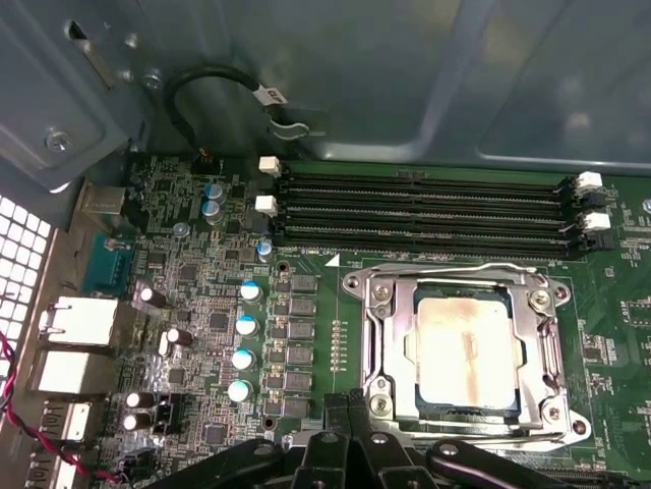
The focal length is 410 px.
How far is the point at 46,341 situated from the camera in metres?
0.15

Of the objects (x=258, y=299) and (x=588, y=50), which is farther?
(x=258, y=299)

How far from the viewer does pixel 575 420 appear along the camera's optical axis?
163 mm

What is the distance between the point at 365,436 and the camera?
0.11 metres

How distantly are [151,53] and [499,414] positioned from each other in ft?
0.62

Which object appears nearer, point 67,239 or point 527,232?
point 67,239

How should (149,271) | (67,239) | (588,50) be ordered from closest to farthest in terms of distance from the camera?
(588,50) → (67,239) → (149,271)

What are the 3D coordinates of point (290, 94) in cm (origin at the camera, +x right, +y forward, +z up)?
(-1.4, 16.6, 6.4)

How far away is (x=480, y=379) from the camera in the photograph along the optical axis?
16.2cm

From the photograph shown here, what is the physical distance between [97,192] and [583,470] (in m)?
0.23

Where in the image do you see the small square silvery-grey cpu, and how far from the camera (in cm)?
(464,346), 16.6 cm

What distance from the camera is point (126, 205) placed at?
17.2 cm

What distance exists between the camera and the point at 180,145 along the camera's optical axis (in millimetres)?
195

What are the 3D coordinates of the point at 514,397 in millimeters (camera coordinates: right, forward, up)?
(76, 160, -59)

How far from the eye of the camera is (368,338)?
170 millimetres

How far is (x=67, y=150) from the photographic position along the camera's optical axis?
133 millimetres

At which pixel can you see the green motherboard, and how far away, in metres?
[203,295], 0.181 metres

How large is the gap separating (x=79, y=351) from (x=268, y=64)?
128mm

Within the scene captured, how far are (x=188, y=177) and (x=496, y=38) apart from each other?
146 mm
